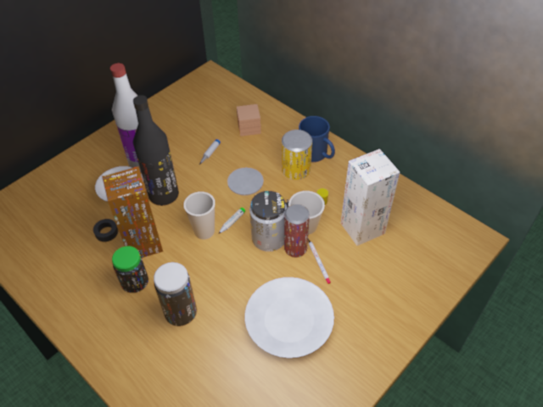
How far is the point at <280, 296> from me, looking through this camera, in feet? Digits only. 3.9
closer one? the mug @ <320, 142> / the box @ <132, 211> box
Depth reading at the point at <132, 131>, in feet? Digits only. 4.4
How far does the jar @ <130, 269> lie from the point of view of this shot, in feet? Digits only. 3.8
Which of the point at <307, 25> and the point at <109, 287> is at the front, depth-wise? point at <109, 287>
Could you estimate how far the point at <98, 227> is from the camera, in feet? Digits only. 4.3
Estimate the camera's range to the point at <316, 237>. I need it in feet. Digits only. 4.3
